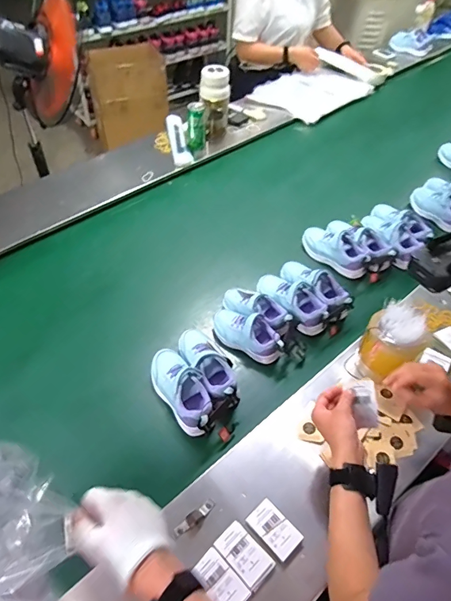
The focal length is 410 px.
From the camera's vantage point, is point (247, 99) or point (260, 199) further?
point (247, 99)

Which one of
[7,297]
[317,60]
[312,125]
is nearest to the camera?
[7,297]

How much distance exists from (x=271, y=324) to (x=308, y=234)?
0.329 meters

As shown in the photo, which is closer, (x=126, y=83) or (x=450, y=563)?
(x=450, y=563)

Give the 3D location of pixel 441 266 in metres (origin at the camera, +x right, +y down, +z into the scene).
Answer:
(0.216, -0.034, 0.424)

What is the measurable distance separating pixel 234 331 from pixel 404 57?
1.629 meters

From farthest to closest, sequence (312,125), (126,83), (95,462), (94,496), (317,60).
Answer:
(126,83) → (317,60) → (312,125) → (95,462) → (94,496)

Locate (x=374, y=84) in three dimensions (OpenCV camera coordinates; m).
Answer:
(0.586, -0.853, 1.671)

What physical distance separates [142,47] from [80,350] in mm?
1936

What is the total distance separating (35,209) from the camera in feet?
3.834

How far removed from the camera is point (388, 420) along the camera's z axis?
0.778 meters

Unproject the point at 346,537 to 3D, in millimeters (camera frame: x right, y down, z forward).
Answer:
(156, 308, 540)

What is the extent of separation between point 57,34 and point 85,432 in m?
1.578

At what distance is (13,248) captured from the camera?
1081mm

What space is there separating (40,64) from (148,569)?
168.5 cm

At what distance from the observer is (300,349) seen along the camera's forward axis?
2.949ft

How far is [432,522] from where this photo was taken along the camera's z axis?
1.371 feet

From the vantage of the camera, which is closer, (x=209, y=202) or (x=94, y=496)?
(x=94, y=496)

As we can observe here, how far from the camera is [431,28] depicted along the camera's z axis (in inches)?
76.10

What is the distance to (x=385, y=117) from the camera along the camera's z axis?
1546 mm

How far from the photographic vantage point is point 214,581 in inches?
23.44

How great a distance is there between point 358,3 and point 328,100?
0.751 meters

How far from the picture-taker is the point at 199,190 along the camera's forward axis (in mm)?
1307
